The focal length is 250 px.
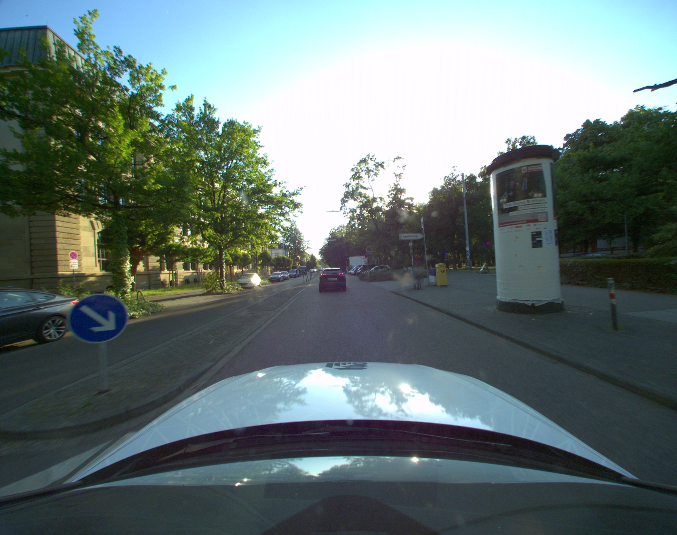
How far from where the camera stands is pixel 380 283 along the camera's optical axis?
21304 mm

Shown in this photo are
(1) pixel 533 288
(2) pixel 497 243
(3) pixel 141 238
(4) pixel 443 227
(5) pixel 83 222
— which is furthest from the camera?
(4) pixel 443 227

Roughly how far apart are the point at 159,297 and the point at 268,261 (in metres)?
37.8

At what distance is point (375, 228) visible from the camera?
35.9 meters

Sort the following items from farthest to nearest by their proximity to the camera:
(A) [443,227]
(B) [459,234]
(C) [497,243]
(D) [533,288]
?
(A) [443,227], (B) [459,234], (C) [497,243], (D) [533,288]

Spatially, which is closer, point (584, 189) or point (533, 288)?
point (533, 288)

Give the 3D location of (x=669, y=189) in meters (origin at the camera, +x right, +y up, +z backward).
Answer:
(16.39, 3.78, -12.72)

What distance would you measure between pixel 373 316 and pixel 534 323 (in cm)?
394

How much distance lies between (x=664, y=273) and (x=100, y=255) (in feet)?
112

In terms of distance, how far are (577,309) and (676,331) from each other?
1.98 m

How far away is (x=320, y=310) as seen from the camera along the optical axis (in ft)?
29.9

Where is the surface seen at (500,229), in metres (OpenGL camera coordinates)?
(4.32, 0.99, -6.95)

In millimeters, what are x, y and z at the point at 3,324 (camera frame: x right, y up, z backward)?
(-7604, -1299, -5661)

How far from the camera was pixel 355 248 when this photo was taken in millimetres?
70454

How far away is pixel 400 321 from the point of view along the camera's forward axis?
22.5 feet

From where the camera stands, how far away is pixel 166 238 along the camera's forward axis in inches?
782

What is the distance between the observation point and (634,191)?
44.7 feet

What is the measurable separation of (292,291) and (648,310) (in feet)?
52.8

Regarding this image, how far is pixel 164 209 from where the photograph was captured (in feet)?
39.2

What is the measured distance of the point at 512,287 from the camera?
675 cm

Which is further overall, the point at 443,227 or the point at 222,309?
the point at 443,227

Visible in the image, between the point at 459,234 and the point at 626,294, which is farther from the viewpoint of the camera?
the point at 459,234

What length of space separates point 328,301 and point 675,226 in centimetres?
1476
